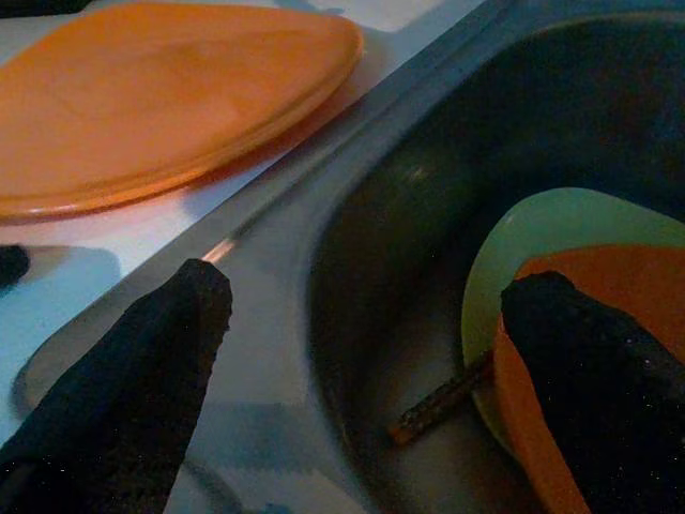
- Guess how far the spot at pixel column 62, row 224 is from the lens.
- The spot at pixel column 62, row 224 sits about 18.9 cm away.
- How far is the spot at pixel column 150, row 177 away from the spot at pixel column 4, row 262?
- Best guess: 6.8 cm.
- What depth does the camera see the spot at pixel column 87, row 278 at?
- Roughly 16.9 cm from the viewpoint.
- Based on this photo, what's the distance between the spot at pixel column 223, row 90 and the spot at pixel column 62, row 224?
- Close to 10.3 cm.
